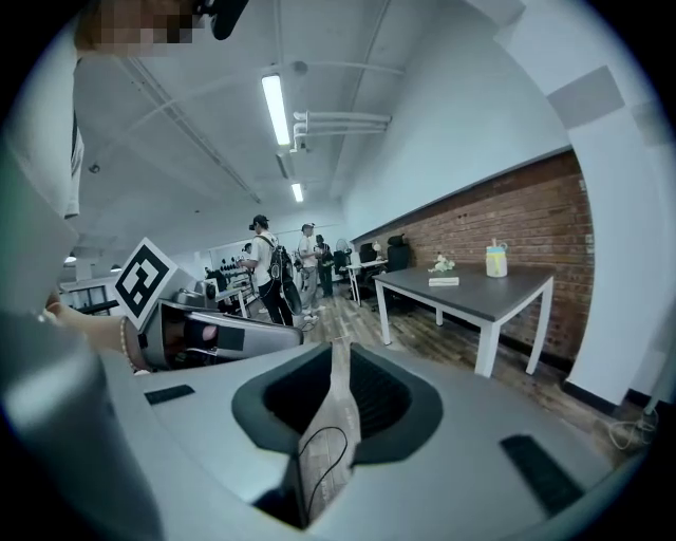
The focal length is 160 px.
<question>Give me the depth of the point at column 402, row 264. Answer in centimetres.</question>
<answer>Approximately 222.2 cm.</answer>
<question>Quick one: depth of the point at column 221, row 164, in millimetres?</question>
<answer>I'd estimate 2387 mm.</answer>
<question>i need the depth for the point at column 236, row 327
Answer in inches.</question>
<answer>The point at column 236, row 327 sits about 4.2 in away.</answer>
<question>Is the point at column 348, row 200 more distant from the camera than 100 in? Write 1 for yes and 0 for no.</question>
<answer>1</answer>
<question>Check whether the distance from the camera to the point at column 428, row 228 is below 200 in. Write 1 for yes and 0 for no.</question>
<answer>1</answer>
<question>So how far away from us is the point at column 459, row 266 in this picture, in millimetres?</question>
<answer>Roughly 1139 mm.</answer>
